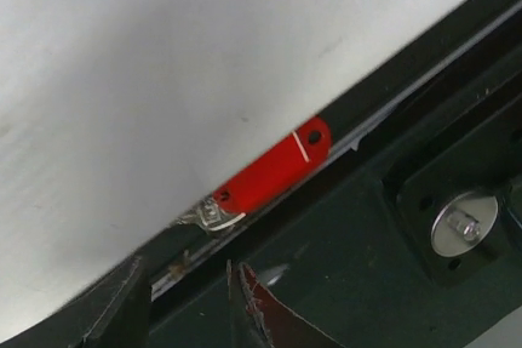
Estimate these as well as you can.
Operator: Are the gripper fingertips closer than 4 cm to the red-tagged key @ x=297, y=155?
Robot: no
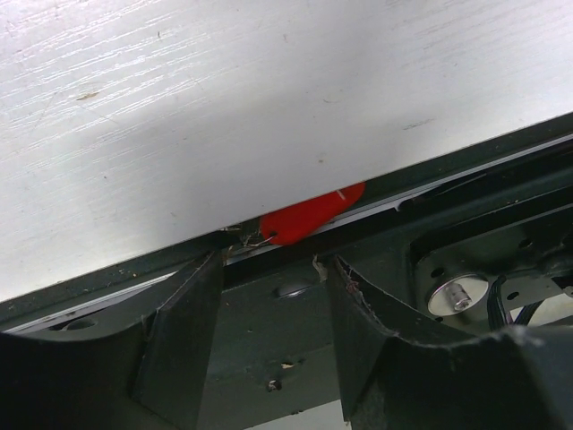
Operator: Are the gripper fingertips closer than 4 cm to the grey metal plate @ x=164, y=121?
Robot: no
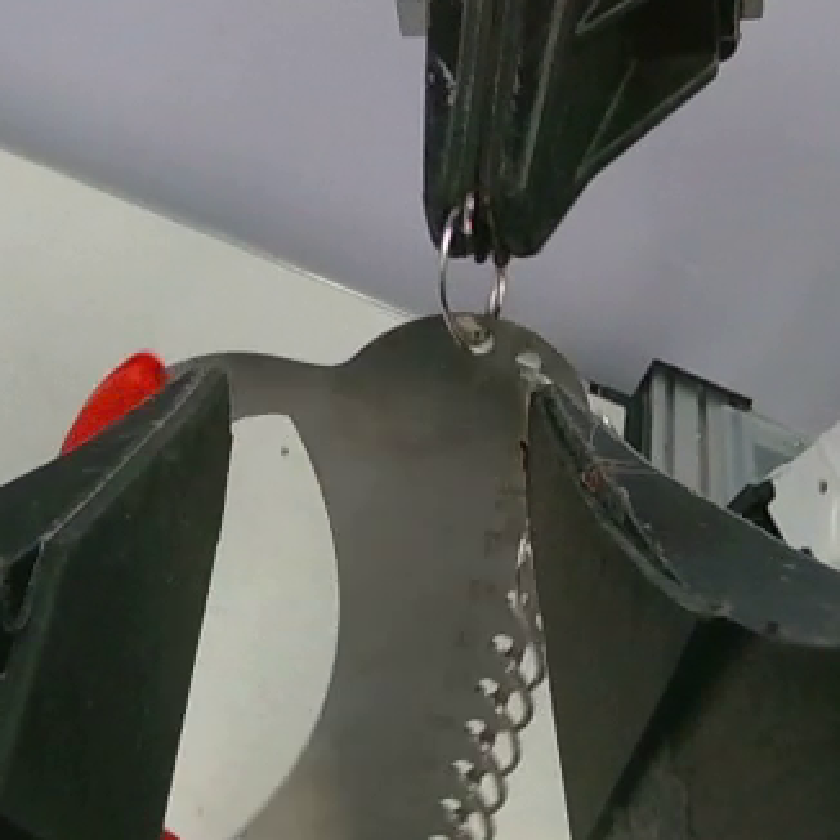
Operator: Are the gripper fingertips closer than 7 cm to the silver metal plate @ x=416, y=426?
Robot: yes
